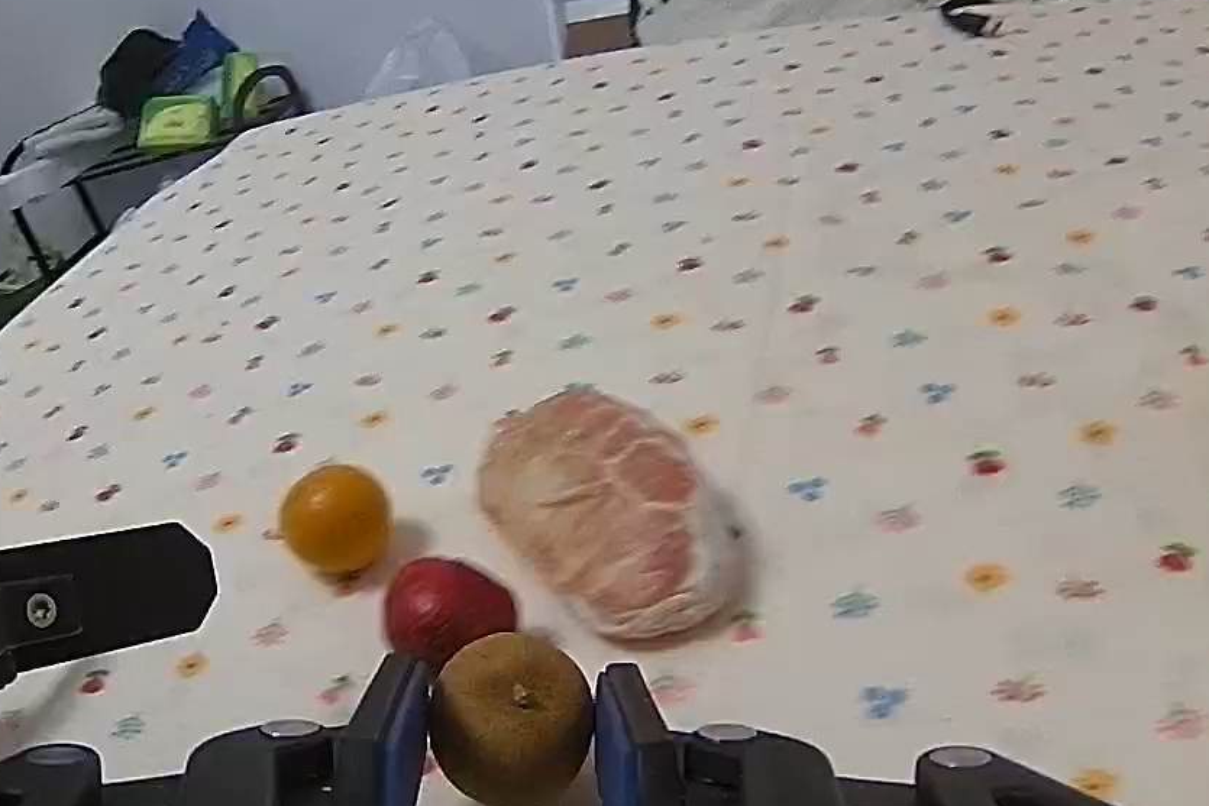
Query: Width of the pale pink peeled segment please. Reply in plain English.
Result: From the image, the width of the pale pink peeled segment is estimated at 37 mm.
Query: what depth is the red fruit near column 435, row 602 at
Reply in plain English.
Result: Seen from the camera, the red fruit near column 435, row 602 lies at a depth of 184 mm.
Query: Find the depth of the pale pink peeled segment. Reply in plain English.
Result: The pale pink peeled segment is at a depth of 207 mm.
